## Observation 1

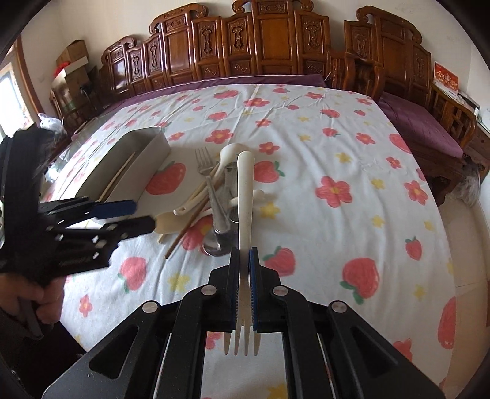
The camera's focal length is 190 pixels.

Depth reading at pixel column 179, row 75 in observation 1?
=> Approximately 44.1 in
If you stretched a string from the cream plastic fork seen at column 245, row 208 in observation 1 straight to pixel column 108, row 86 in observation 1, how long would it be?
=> Approximately 85.1 in
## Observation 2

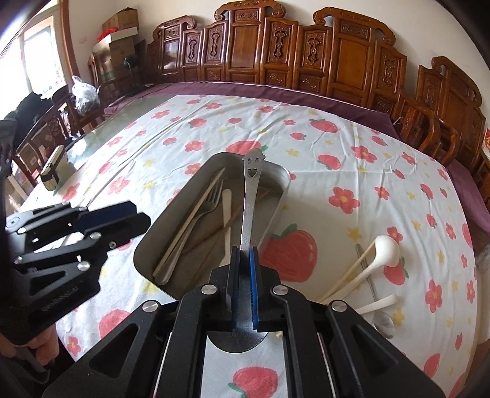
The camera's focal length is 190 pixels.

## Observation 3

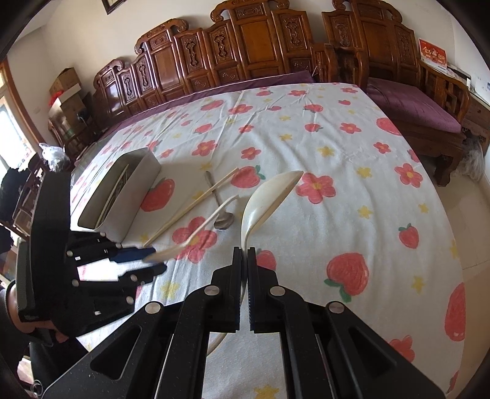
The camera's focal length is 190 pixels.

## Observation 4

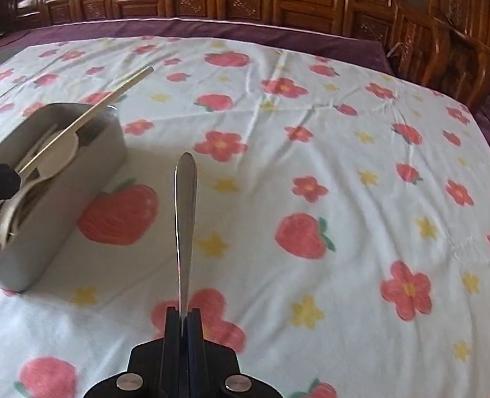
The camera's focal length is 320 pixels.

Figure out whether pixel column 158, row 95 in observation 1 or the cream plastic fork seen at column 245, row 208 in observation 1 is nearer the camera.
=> The cream plastic fork seen at column 245, row 208 in observation 1
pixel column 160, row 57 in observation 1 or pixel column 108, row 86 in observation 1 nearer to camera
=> Pixel column 160, row 57 in observation 1
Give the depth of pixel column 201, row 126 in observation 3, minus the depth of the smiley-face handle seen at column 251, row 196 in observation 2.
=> 12.5 in
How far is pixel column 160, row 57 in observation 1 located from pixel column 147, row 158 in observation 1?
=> Approximately 55.6 in
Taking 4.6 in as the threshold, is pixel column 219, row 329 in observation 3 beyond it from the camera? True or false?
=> False
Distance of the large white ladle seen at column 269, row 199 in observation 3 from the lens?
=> Approximately 4.7 in
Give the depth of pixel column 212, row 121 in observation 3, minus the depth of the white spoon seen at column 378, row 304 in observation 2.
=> 11.5 in
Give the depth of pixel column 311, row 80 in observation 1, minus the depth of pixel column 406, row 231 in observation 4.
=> 21.6 in
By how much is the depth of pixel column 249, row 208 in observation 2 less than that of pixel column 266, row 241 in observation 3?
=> 3.1 in
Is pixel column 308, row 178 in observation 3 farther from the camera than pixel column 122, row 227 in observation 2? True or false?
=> True
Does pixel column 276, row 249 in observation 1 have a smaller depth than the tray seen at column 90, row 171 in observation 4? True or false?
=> True
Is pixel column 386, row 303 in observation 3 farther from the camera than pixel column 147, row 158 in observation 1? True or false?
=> False
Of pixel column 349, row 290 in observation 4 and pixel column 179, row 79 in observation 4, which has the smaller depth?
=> Pixel column 349, row 290 in observation 4
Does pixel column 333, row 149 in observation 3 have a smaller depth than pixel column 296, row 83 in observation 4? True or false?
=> True
